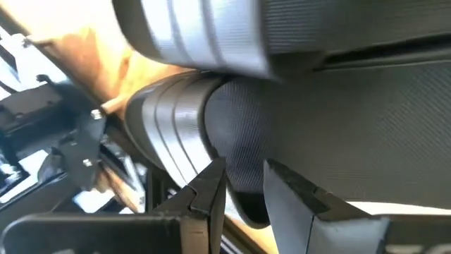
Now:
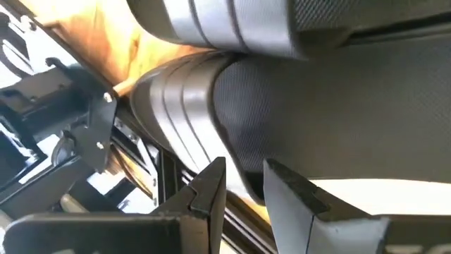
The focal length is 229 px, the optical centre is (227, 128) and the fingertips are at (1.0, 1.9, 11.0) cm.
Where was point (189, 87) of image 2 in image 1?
[181, 105]
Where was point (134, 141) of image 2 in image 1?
[122, 158]
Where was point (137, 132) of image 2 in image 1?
[125, 149]
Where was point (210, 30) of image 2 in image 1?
[193, 52]
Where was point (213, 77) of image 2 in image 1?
[206, 96]
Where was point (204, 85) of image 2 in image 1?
[196, 103]
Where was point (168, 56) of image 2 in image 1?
[158, 75]
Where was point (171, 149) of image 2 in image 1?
[162, 165]
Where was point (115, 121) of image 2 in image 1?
[103, 138]
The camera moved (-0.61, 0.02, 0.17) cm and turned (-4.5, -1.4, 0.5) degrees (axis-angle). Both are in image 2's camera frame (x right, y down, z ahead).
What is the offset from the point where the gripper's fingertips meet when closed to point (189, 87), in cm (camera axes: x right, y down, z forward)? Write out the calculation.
Match in image 1: (181, 105)
Lens distortion: small
Corrected for the turn = (181, 105) rotated by (4.5, 1.4, -0.5) degrees = (186, 87)
Parallax in x = 186 - 189 = -3 px, too small to triangulate
Depth ~ 12.3 cm
Right of the camera = (x - centre x) * depth / focal length = (189 - 227) * 12.3 / 229 = -2.0 cm
Down from the camera = (y - centre y) * depth / focal length = (87 - 128) * 12.3 / 229 = -2.2 cm
From the fingertips = (right, down, depth) - fingertips = (-2.0, -2.2, 12.3) - (1.0, 1.9, 11.0) = (-3.0, -4.1, 1.3) cm
Would the fingertips close on that exact spot? no
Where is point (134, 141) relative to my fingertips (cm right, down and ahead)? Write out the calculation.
Match in image 1: (122, 158)
Lens distortion: small
Corrected for the turn = (122, 158) rotated by (4.5, 1.4, -0.5) degrees = (130, 141)
Parallax in x = 130 - 134 = -4 px, too small to triangulate
Depth ~ 25.9 cm
Right of the camera = (x - centre x) * depth / focal length = (134 - 227) * 25.9 / 229 = -10.5 cm
Down from the camera = (y - centre y) * depth / focal length = (141 - 128) * 25.9 / 229 = 1.5 cm
From the fingertips = (right, down, depth) - fingertips = (-10.5, 1.5, 25.9) - (1.0, 1.9, 11.0) = (-11.5, -0.4, 14.9) cm
Would the fingertips close on that exact spot? no
